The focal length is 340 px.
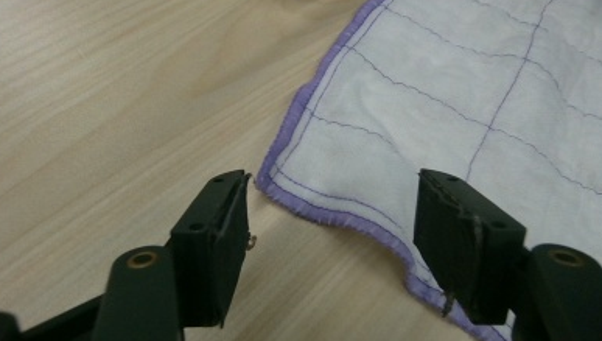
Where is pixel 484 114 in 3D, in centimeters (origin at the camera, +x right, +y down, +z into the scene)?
(9.1, -2.8, 16.5)

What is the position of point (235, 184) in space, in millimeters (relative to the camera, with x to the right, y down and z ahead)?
(-17, 4, 90)

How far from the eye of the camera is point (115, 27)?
0.550 feet

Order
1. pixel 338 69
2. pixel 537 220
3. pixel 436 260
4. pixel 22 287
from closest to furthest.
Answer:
pixel 436 260, pixel 22 287, pixel 537 220, pixel 338 69

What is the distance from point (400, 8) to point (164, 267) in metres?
0.191

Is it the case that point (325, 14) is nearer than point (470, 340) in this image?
No

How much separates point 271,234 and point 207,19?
11.9cm

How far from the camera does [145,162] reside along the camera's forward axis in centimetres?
13.8

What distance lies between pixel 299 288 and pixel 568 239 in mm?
117

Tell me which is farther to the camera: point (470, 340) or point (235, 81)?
point (235, 81)

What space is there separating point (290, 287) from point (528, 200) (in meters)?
0.111

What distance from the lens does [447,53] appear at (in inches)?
7.13

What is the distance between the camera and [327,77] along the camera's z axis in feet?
0.542

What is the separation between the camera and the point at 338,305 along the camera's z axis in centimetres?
12.2

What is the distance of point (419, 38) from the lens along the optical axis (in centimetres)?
18.5

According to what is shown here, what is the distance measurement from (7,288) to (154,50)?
4.46 inches

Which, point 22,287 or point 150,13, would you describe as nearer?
point 22,287

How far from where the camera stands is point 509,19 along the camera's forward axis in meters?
0.198

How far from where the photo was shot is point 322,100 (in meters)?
0.160

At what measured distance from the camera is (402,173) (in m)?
0.147

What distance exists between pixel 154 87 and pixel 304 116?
0.070 meters

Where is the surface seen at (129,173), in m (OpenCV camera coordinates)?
(-0.069, 0.001, 0.135)

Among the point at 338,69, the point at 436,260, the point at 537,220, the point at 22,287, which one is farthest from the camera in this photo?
the point at 338,69
